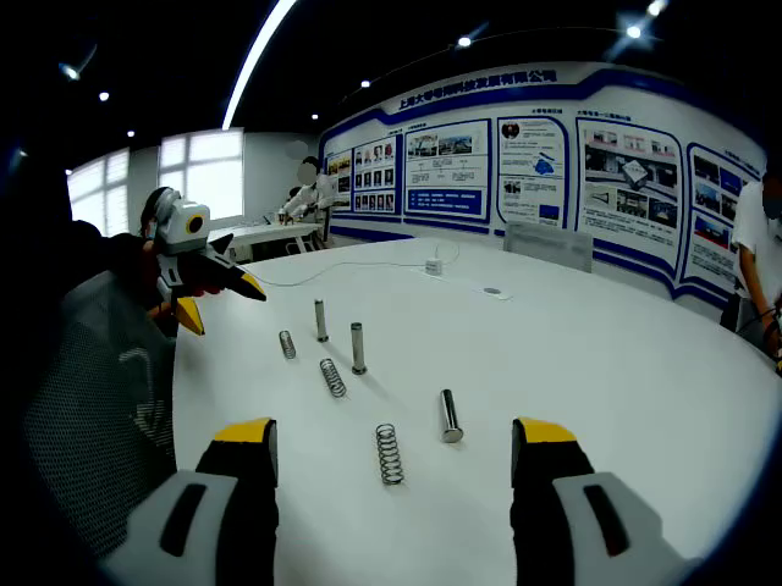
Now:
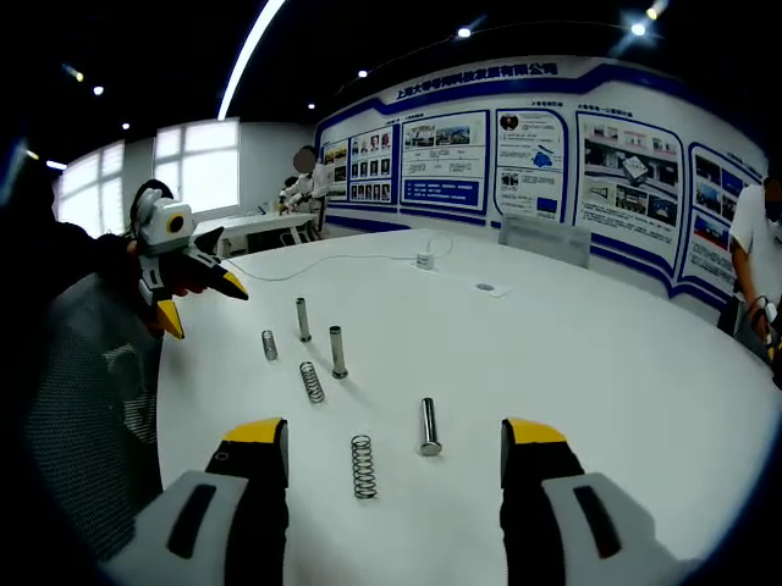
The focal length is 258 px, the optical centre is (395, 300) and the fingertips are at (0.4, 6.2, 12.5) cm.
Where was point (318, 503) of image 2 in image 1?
[339, 491]
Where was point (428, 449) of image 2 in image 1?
[450, 436]
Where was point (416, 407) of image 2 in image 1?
[434, 398]
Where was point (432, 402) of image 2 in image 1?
[451, 393]
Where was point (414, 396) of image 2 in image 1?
[432, 390]
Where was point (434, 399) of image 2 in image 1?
[452, 391]
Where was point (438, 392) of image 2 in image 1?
[453, 386]
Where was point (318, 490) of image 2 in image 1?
[340, 478]
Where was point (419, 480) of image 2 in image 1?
[441, 466]
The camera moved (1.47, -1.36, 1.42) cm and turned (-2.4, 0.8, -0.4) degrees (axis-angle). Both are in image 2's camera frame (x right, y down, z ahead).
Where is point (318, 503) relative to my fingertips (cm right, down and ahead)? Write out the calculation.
In image 1: (339, 491)
Lens distortion: too large to triangulate
Depth by eye ≈ 13.2 cm
Right of the camera ≈ -5.4 cm
Down from the camera ≈ 14.2 cm
Offset = (right, down, depth) - fingertips = (-5.4, 14.2, 13.2) - (0.4, 6.2, 12.5) = (-5.8, 8.0, 0.7) cm
Would the fingertips close on that exact spot? no
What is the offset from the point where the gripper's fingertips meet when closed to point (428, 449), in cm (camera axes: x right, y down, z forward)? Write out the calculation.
In image 1: (450, 436)
Lens distortion: too large to triangulate
Depth by eye ≈ 17.5 cm
Right of the camera ≈ 2.5 cm
Down from the camera ≈ 11.6 cm
Offset = (right, down, depth) - fingertips = (2.5, 11.6, 17.5) - (0.4, 6.2, 12.5) = (2.1, 5.4, 5.0) cm
Would the fingertips close on that exact spot? no
